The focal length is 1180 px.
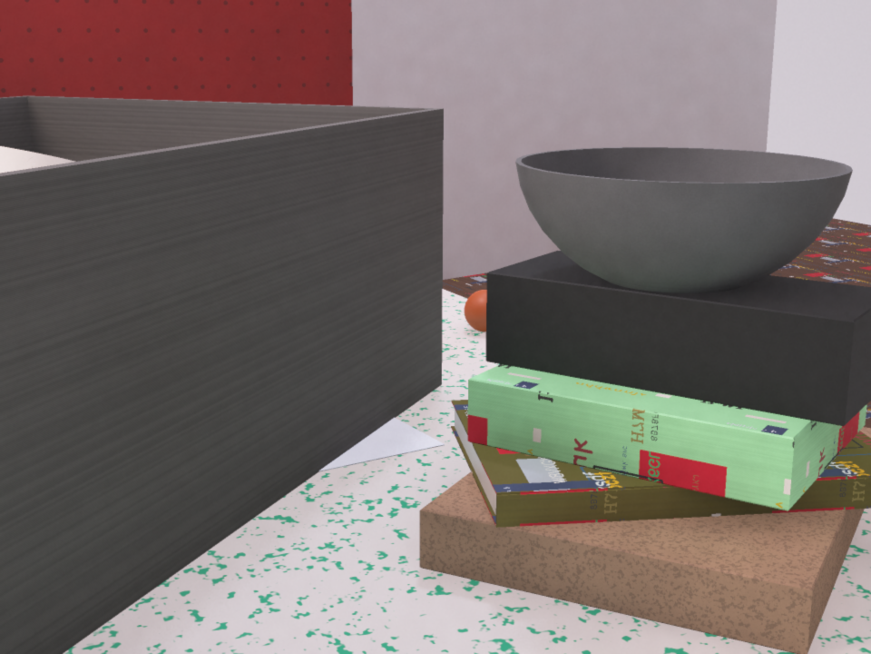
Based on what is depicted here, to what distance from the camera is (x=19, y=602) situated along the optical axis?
511mm

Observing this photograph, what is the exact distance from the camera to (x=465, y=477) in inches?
26.21

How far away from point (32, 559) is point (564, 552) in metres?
0.251

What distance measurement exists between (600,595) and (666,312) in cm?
15.0

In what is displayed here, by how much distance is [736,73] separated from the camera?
5.460m

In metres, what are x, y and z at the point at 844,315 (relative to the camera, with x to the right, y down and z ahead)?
(0.200, -0.006, 0.578)

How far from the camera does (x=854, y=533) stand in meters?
0.671

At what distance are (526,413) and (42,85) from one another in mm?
893

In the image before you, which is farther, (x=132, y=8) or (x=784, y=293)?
(x=132, y=8)

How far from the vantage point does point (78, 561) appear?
21.50 inches

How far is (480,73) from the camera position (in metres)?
4.501

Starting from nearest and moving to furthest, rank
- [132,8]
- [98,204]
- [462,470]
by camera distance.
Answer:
[98,204], [462,470], [132,8]

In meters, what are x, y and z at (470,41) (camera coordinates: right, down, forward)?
(0.131, -1.073, 4.441)

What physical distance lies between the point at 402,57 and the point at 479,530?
380.9cm

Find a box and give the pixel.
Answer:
[689,338]

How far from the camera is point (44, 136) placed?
1043mm

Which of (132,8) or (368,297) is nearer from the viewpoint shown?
(368,297)

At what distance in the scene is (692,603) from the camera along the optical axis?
1.844ft
